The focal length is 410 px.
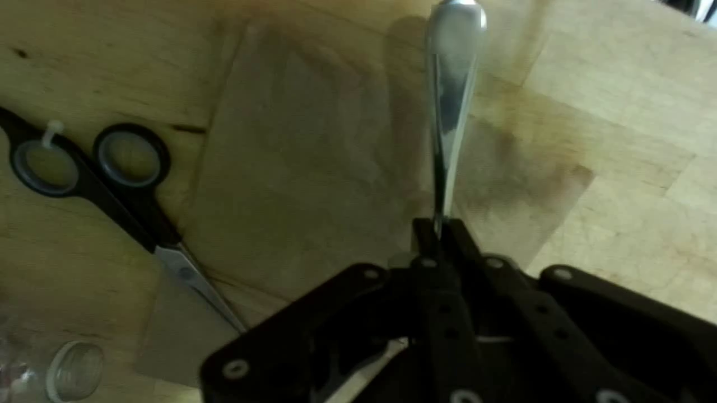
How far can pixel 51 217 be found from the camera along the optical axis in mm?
191

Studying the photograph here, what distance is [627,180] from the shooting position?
19.4cm

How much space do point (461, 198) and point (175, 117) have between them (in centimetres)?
13.1

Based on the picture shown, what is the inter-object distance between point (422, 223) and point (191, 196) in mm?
106

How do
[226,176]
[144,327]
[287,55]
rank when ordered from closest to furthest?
[287,55], [226,176], [144,327]

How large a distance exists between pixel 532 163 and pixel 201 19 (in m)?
0.150

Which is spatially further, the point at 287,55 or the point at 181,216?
the point at 181,216

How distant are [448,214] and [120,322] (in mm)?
183

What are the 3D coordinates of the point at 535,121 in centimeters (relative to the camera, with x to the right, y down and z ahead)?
(7.6, -3.5, 17.8)

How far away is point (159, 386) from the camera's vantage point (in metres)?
0.244

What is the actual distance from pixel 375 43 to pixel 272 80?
0.043 meters

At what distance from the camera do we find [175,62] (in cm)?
16.0

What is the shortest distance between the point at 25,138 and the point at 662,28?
257 millimetres

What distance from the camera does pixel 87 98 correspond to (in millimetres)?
165

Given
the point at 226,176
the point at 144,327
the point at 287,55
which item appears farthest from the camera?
the point at 144,327

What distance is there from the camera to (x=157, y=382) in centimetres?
24.3

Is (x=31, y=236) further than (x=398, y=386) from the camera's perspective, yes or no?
Yes

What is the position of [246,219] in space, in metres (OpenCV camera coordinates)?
(-0.053, 0.008, 0.194)

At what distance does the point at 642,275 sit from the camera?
22.3 centimetres

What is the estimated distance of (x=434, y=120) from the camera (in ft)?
0.521

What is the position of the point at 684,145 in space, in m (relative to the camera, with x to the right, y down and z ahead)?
(0.147, -0.026, 0.186)

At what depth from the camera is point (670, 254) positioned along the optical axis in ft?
0.711

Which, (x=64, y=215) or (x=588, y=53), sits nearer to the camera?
(x=588, y=53)
